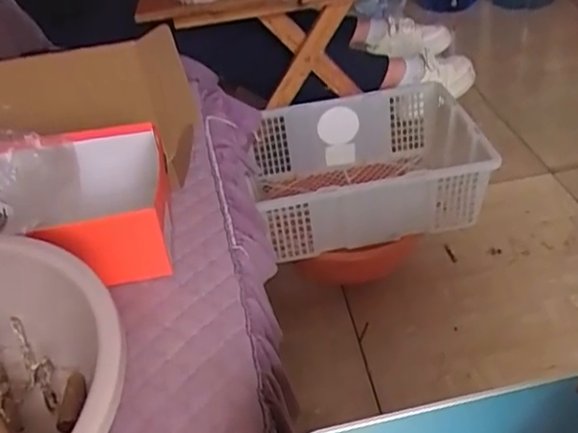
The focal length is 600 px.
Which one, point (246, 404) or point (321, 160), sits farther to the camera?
point (321, 160)

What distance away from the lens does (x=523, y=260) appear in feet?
4.111

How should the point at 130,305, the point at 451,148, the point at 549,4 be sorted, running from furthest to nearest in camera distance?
the point at 549,4 > the point at 451,148 > the point at 130,305

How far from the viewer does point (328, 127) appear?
1260mm

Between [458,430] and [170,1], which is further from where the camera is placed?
[170,1]

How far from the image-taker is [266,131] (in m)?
1.250

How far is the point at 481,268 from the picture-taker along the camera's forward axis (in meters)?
1.239

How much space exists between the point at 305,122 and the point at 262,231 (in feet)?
1.442

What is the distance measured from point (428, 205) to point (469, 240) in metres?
0.260

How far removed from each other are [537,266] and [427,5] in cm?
113.7

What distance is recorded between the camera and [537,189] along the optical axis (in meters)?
1.364

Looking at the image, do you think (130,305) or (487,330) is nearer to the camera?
(130,305)

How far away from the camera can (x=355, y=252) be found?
3.761ft

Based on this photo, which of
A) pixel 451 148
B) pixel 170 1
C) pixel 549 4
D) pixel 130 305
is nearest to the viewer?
pixel 130 305

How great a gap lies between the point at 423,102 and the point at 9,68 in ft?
2.500

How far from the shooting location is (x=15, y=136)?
0.757 metres

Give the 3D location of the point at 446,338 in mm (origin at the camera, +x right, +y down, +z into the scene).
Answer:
(294, 229, 1120)

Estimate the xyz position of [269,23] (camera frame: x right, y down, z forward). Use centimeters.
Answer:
(-3.7, -37.5, 117.2)

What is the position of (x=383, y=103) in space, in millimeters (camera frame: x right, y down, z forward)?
(194, -230, 1224)

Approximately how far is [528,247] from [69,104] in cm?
94.7

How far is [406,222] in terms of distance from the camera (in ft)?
3.606

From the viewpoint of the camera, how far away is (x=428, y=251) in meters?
1.235

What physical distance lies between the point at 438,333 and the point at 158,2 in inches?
30.89
